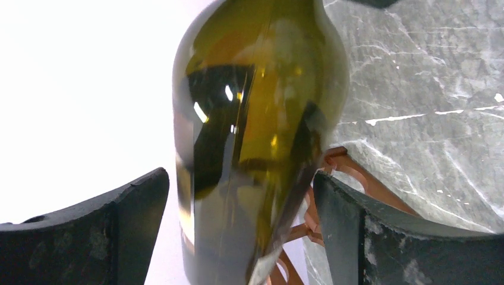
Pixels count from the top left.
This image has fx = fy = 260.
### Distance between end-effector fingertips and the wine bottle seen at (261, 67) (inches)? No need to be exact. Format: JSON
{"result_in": 3}

